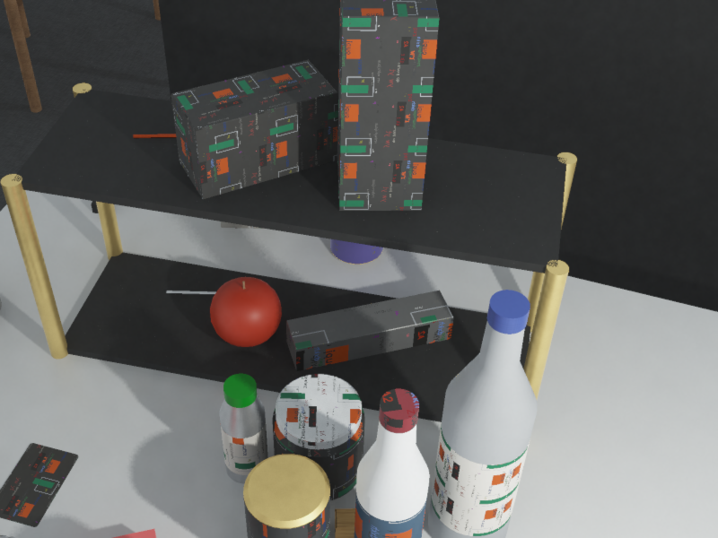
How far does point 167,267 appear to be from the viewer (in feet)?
3.790

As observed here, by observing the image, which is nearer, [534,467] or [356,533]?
[356,533]

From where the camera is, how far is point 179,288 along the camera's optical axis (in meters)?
1.130

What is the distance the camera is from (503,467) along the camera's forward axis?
2.620ft

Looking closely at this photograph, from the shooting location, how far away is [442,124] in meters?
1.509

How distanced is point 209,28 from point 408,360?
738mm

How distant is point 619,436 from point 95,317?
0.589 metres

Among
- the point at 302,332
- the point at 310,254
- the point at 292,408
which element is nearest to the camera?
the point at 292,408

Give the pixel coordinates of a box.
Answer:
(368,330)

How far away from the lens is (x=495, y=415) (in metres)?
0.761

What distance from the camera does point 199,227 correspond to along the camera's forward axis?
4.015ft

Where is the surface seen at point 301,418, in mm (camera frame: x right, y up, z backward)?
(-53, -137, -885)

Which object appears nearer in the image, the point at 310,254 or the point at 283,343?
the point at 283,343

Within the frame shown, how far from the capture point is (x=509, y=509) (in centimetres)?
86.3

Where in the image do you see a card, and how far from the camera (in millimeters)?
(34, 483), 941 millimeters

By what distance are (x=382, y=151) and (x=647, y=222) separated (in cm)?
79.8

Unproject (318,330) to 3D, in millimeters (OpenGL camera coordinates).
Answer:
(-44, -66, -1038)

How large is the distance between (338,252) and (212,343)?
0.202 meters

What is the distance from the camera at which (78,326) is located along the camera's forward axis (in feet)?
3.549
